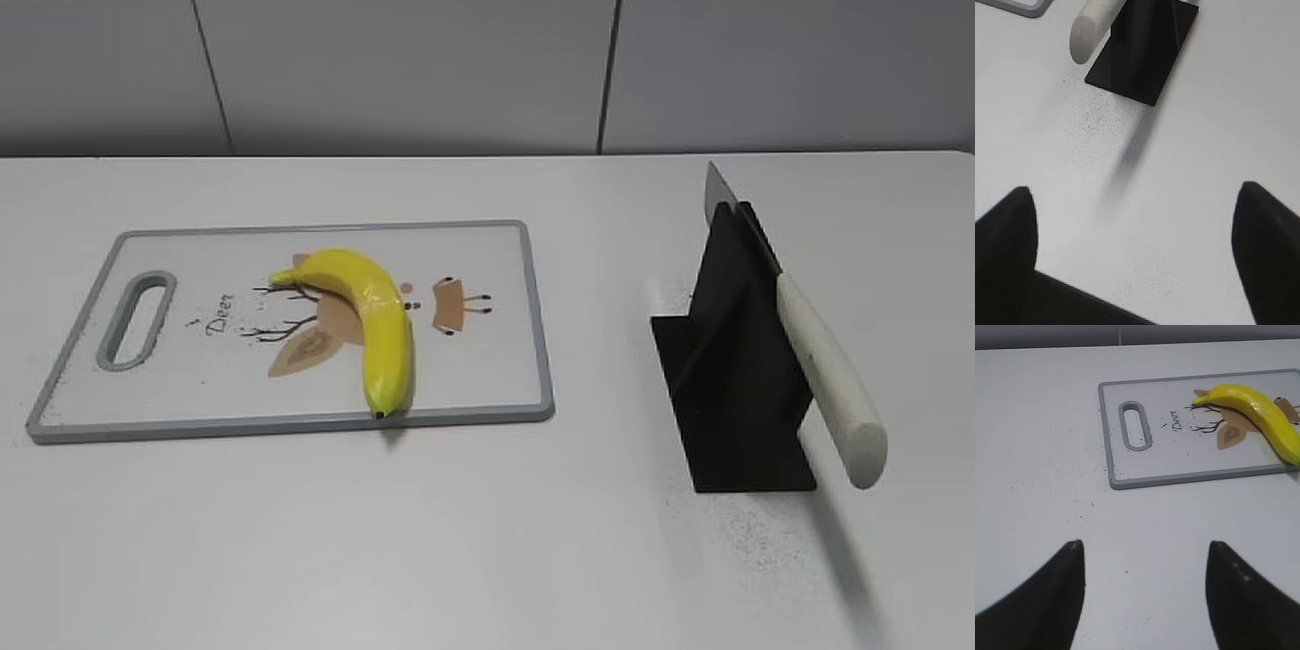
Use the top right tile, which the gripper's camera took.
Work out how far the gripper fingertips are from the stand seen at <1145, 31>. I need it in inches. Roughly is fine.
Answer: ~11 inches
